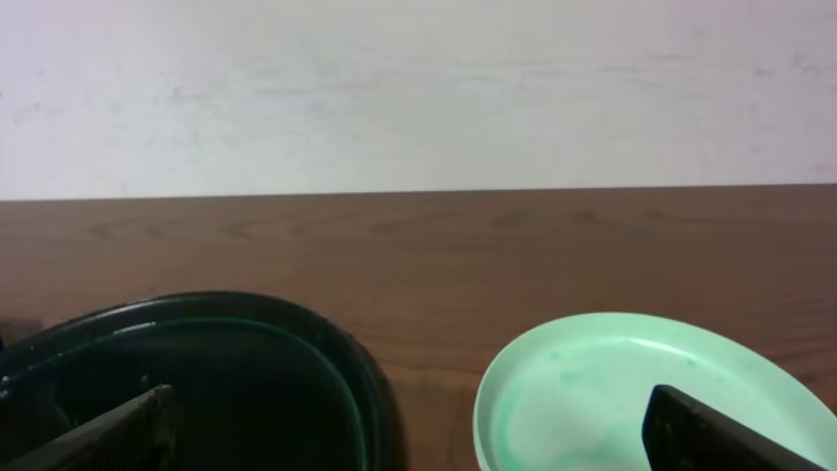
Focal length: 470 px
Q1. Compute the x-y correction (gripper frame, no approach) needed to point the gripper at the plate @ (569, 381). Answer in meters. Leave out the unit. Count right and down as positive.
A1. [0.104, 0.127]

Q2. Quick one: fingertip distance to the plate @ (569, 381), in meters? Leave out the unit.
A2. 0.235

